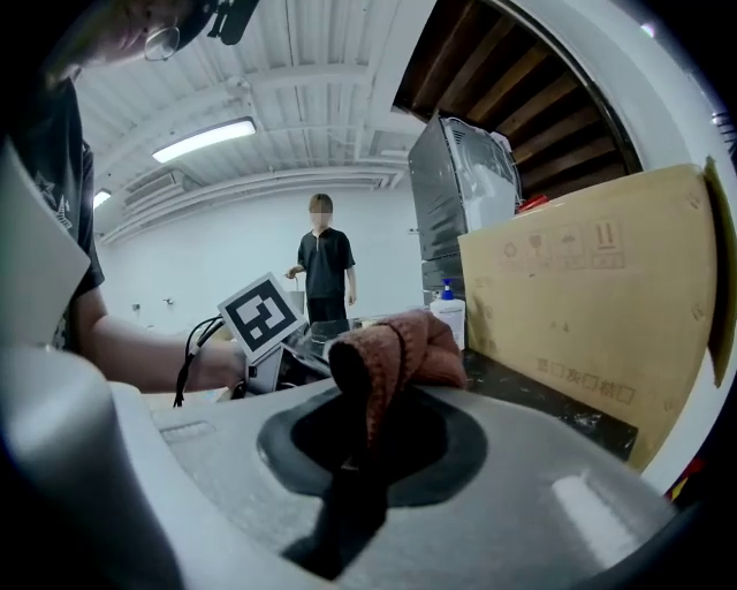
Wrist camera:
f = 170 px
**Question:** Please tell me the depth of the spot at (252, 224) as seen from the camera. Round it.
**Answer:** about 89 inches

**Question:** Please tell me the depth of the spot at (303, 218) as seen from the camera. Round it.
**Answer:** about 94 inches

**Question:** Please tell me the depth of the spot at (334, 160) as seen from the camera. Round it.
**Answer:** about 88 inches

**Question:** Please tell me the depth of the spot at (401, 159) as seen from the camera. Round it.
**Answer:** about 78 inches

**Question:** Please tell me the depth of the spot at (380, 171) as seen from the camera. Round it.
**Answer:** about 84 inches

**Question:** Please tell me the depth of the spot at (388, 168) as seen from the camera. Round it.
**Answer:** about 85 inches

